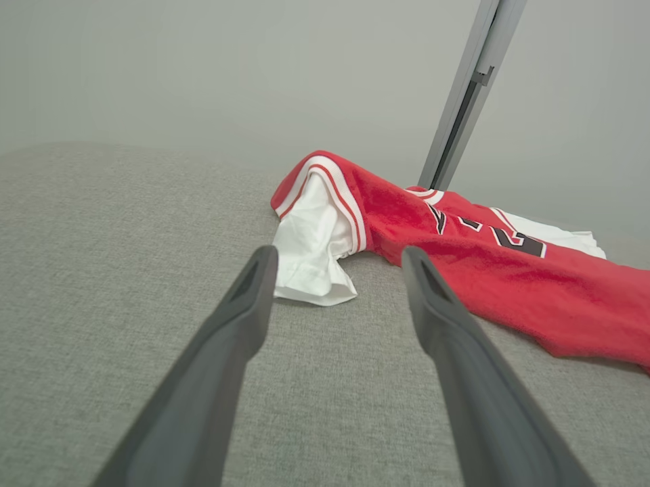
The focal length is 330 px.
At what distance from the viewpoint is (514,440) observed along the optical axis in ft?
0.170

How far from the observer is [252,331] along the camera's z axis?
0.079 metres

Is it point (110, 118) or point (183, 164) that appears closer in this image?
point (183, 164)

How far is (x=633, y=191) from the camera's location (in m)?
0.658

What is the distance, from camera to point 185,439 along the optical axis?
0.057m

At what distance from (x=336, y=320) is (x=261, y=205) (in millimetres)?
153

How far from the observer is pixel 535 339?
0.221 metres

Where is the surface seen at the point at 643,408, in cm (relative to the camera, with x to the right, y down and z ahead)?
(20.2, 10.6, 18.8)

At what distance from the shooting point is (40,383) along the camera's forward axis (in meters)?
0.166

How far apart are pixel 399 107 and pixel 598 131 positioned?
40.6 centimetres

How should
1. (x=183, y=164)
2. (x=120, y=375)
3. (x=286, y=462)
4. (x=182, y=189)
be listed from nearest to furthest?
(x=286, y=462) < (x=120, y=375) < (x=182, y=189) < (x=183, y=164)

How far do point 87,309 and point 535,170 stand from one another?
77.4cm

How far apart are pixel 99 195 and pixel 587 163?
0.833 metres

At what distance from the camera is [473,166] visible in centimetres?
67.7

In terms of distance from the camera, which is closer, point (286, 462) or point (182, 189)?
point (286, 462)

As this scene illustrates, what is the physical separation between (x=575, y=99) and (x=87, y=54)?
3.015 ft

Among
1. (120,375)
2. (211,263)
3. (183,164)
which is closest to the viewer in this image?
(120,375)

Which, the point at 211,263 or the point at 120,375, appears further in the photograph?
the point at 211,263

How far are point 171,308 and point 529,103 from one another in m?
0.690

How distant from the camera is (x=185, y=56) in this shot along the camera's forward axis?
0.599 metres

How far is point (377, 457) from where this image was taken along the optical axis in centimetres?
15.6

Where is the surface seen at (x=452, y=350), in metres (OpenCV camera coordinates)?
(0.027, 0.023, 0.069)

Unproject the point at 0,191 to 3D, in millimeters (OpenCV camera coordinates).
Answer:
(-280, -45, 292)
